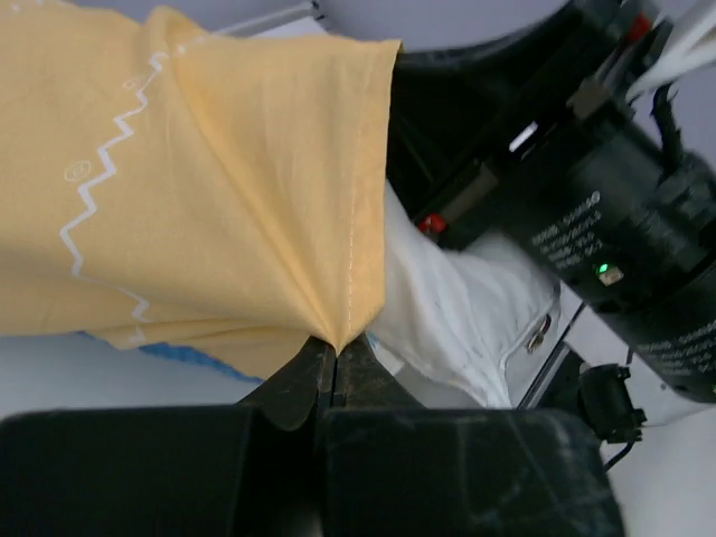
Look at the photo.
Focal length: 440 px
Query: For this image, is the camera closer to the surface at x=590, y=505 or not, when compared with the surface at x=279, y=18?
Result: yes
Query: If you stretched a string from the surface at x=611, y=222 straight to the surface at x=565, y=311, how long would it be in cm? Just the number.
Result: 61.6
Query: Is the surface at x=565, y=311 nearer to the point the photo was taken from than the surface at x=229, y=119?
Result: no
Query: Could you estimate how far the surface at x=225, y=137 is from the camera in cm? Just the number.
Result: 15.5
